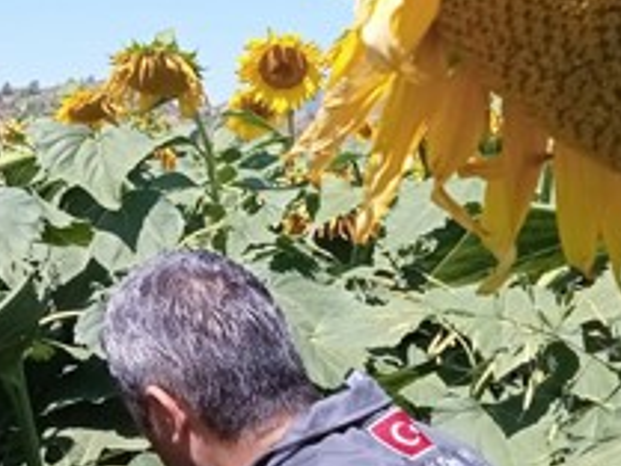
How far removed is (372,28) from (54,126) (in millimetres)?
3854

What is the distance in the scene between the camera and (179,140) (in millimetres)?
6097

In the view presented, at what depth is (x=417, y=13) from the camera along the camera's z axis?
943 millimetres

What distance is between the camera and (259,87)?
7.81 metres

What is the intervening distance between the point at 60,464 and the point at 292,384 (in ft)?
4.33

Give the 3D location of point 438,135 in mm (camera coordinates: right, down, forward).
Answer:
(69, -53, 1038)

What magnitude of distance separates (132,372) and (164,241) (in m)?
1.55

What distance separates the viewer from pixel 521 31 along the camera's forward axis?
0.90m

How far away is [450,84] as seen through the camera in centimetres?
103

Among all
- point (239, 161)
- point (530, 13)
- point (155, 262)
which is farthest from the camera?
point (239, 161)

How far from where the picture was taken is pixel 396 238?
12.2 feet

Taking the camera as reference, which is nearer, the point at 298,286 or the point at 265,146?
the point at 298,286

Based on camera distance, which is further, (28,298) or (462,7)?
(28,298)

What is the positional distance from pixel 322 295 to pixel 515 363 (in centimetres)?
71

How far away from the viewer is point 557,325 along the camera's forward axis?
9.74 feet

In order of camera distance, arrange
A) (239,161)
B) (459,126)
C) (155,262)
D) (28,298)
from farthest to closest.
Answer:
(239,161), (28,298), (155,262), (459,126)

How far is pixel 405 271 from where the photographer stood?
462 centimetres

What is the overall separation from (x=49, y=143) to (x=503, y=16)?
3777 mm

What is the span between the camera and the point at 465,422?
9.83 ft

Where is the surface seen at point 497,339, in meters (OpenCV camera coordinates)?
(0.30, 0.17, 3.09)

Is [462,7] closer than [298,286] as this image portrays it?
Yes

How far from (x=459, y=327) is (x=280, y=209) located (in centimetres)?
232

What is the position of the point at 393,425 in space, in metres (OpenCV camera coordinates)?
(0.11, 0.25, 2.50)
